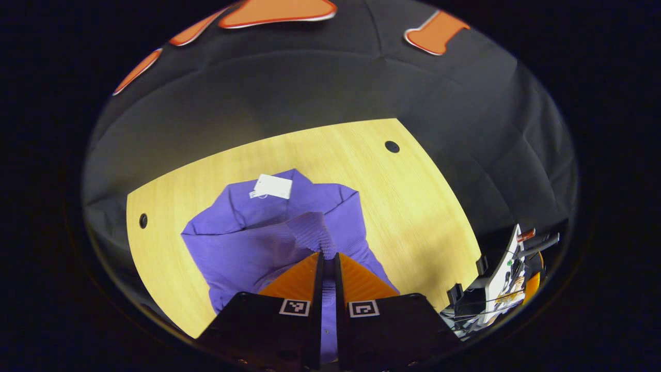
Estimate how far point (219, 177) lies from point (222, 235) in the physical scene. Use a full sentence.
Measured in 3D, the distance from point (222, 235) to point (219, 177) is 19.8 cm.
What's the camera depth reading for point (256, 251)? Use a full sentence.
Point (256, 251) is at a depth of 30.9 cm.
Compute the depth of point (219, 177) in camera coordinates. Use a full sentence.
Point (219, 177) is at a depth of 40.5 cm.
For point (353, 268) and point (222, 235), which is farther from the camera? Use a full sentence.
Between point (353, 268) and point (222, 235), the greater distance from the camera belongs to point (222, 235).
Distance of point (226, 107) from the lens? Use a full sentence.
From the lens, point (226, 107) is about 26.1 cm away.
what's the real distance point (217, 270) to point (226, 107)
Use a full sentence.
Point (217, 270) and point (226, 107) are 41.3 cm apart.
